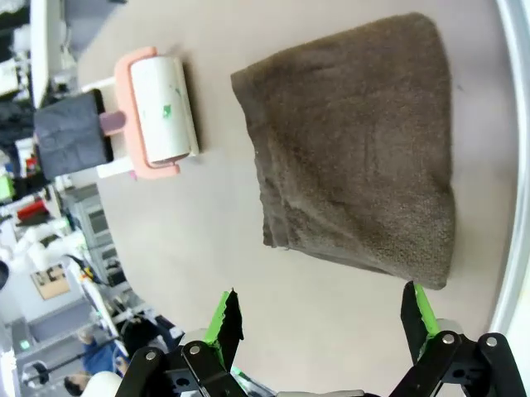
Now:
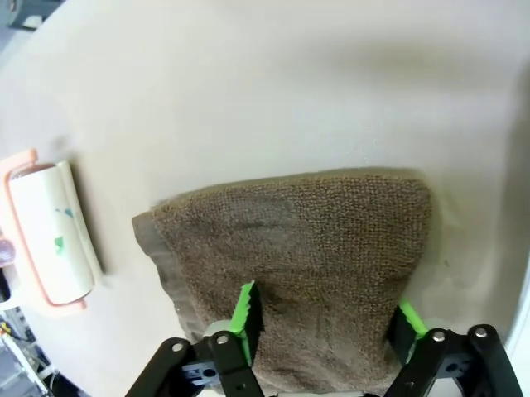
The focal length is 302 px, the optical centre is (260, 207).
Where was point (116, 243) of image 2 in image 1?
[213, 117]
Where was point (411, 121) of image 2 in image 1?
out of view
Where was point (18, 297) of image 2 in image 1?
[120, 165]
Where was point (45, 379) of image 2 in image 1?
[118, 323]
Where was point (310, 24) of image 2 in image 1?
out of view
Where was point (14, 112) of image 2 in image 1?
[131, 37]
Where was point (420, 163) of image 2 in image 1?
[425, 12]
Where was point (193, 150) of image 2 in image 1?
[277, 28]
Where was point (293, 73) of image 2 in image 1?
out of view
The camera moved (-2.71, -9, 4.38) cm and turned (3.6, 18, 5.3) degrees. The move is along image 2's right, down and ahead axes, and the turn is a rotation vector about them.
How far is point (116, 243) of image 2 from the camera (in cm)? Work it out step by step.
Match in image 1: (213, 117)
Lens distortion: too large to triangulate
Depth by eye ≈ 21.6 cm
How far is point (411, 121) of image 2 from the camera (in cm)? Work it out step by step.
Match in image 1: out of view, so can't triangulate
Depth by eye ≈ 10.9 cm
